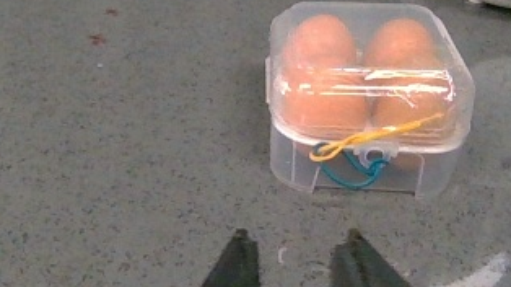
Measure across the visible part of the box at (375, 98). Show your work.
Physical span ≈ 10.0 cm
Opposite edges: (266, 96), (473, 100)
Span in pixels = sqrt((473 - 266)^2 + (100 - 96)^2) = 207 px
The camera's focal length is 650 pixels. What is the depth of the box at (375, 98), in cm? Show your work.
Distance = focal length * physical span / span in pixels = 650 * 10.0 / 207 = 31.4 cm
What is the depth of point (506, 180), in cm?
35.0
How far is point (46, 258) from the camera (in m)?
0.286
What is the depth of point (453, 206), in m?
0.330
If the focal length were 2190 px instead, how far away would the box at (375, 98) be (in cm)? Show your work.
Distance = focal length * physical span / span in pixels = 2190 * 10.0 / 207 = 105.8 cm
